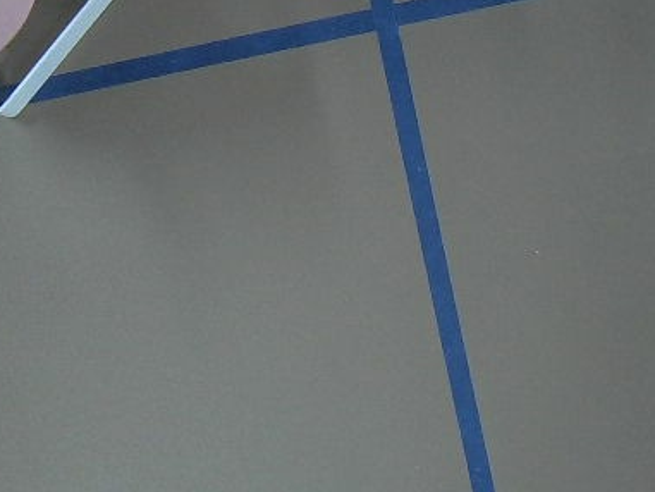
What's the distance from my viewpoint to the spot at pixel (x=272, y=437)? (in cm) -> 37 centimeters
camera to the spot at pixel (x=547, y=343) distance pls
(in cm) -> 35 centimeters
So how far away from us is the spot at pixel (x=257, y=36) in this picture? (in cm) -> 36 centimeters
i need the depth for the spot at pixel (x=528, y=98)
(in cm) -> 35 centimeters
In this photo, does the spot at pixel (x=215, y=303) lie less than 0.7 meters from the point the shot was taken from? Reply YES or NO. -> YES
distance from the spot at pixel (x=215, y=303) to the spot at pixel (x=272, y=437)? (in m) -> 0.07 meters
